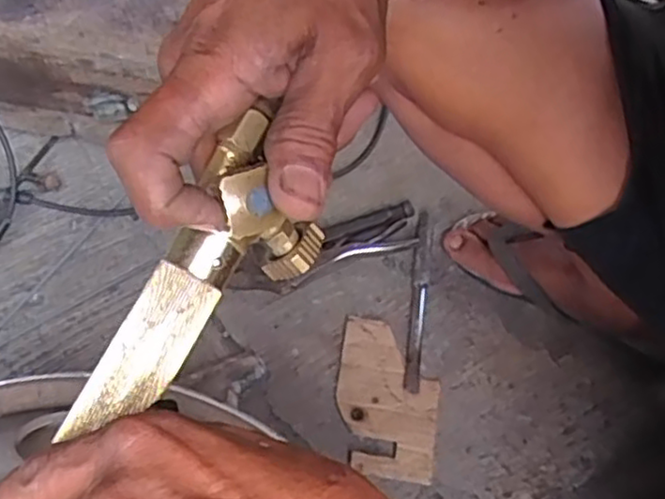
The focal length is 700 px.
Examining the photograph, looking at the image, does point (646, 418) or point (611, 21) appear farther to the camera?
point (646, 418)

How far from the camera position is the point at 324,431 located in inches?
24.49

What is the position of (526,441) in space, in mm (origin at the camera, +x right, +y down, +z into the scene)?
(172, 171, 634)

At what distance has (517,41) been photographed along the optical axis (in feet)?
1.388

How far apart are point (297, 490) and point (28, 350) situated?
0.519 metres

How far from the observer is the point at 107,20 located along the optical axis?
672mm

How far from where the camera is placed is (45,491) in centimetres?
21.7

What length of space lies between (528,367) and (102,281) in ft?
1.389

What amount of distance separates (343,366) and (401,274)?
12.3 centimetres

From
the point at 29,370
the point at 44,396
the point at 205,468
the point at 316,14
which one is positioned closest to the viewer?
the point at 205,468

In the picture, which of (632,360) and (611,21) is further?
(632,360)

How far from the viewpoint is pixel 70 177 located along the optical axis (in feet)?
2.468

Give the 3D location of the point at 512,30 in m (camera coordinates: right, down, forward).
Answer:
(0.106, -0.129, 0.420)

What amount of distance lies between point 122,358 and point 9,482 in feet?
0.179

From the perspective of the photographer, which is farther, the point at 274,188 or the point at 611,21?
the point at 611,21

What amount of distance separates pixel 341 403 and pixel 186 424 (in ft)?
1.423

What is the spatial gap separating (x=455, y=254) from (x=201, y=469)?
54.6cm

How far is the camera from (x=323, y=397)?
640 millimetres

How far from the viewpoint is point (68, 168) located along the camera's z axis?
2.497 ft

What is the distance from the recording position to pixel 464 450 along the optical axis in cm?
62.5

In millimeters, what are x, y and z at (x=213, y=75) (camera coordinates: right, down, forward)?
(-40, -58, 233)

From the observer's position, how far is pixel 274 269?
289mm

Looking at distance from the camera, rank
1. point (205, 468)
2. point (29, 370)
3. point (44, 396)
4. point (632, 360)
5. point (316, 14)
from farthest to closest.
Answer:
point (632, 360), point (29, 370), point (44, 396), point (316, 14), point (205, 468)
